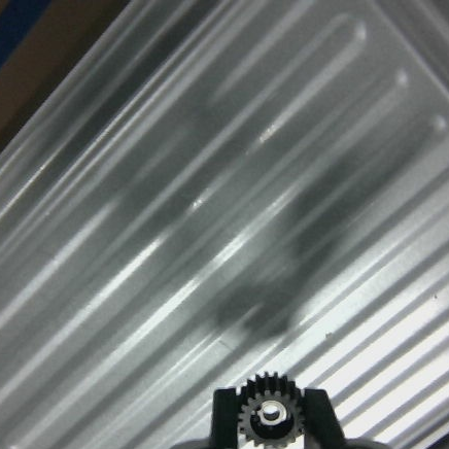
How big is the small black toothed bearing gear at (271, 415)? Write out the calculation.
True size ≈ 2.1 cm
Endpoints: (271, 375), (271, 446)
Apparent size = 446 - 375 = 71 px
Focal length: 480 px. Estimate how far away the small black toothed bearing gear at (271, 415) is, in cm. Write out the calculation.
Depth = focal length · true size / apparent size = 480 · 2.1 / 71 = 14.2 cm
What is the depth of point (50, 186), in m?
0.16
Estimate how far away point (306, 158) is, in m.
0.16
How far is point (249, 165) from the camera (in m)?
0.16
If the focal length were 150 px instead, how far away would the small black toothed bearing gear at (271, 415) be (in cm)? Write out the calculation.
Depth = focal length · true size / apparent size = 150 · 2.1 / 71 = 4.4 cm
